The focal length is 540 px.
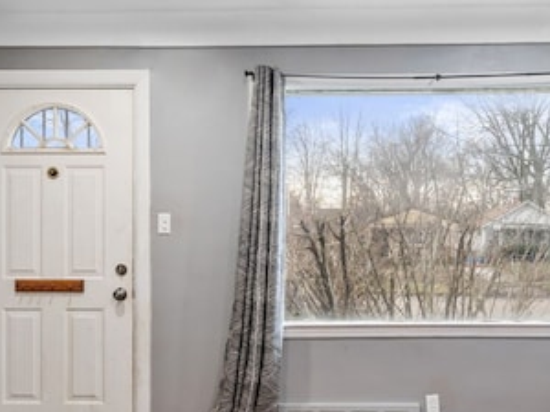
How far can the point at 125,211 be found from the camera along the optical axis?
126 inches

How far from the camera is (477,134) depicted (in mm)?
3073

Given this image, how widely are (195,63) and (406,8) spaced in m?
1.23

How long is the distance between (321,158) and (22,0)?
1822mm

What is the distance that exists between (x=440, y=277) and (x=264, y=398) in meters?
1.21

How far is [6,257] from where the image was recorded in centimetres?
327

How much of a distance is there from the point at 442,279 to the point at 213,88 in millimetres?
1728

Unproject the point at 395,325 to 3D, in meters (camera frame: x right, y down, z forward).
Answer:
(0.70, 0.69, 3.04)

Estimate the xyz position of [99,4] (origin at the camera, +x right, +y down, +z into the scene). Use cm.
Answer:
(-94, -110, 312)

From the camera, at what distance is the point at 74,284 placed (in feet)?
10.5

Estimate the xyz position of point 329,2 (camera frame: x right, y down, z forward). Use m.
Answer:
(0.31, -1.10, 2.96)

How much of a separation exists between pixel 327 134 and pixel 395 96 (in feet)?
1.49

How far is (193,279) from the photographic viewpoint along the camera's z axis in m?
3.16

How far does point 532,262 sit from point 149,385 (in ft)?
7.63

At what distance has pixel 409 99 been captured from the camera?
3124 millimetres

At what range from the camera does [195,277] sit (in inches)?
124

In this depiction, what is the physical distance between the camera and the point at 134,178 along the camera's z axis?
321 centimetres

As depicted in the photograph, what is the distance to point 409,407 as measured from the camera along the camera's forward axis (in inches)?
117
